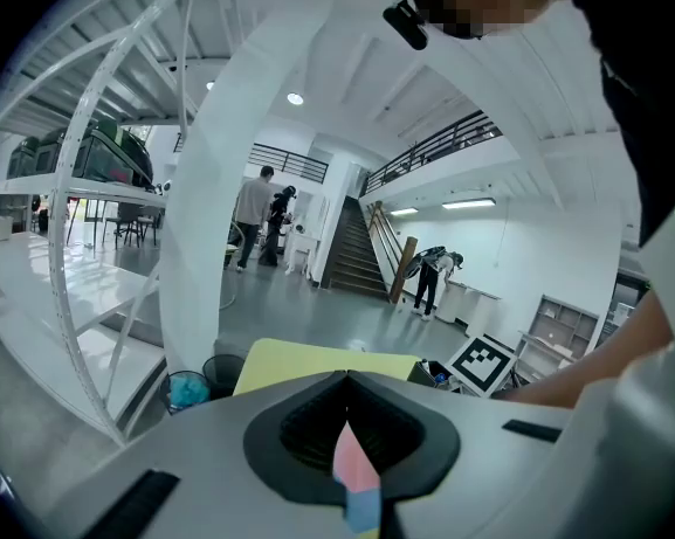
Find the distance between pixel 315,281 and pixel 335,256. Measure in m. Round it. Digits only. 0.5
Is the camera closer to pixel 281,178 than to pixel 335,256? no
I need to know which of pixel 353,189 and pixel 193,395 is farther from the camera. pixel 353,189
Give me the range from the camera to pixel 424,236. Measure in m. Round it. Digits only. 4.2
